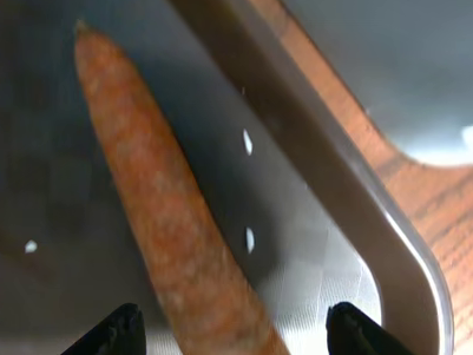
If this photo were mirrored left to right, would the part of the brown serving tray at (348, 222) end up on the left half?
yes
Facing the lens head-on, would the brown serving tray at (348, 222) be off to your left or right?
left
